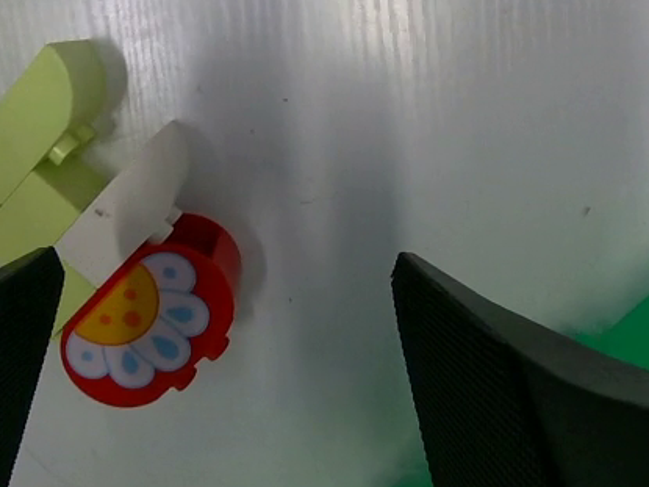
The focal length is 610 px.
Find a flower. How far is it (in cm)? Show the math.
Location: (149, 313)
Edges: (108, 292), (181, 365)
Size in pixels = sqrt((181 - 108)^2 + (365 - 292)^2) = 103 px
True size ≈ 3.2 cm
Distance = focal length * true size / size in pixels = 610 * 3.2 / 103 = 19.0 cm
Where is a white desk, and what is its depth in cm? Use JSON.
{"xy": [423, 13], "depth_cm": 18.8}
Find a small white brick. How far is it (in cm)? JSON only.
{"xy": [125, 202], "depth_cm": 17.9}
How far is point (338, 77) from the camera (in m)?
0.195
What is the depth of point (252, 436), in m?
0.234
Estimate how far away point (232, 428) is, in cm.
23.3
